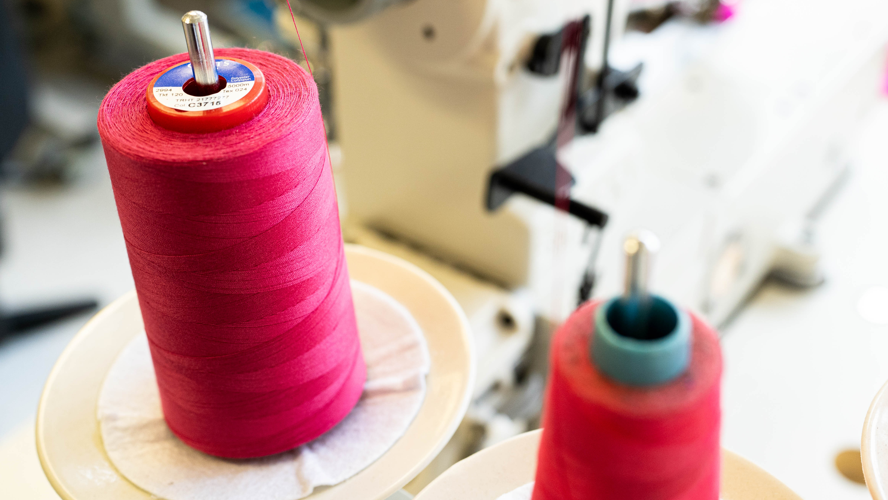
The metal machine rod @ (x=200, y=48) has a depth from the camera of 44.3 cm.
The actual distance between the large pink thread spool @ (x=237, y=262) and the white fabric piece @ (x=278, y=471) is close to 8.6 cm.
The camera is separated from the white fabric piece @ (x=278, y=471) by 50.2 cm.
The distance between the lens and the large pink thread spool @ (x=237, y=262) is 45.7 cm.
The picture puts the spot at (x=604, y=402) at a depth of 39.5 cm.
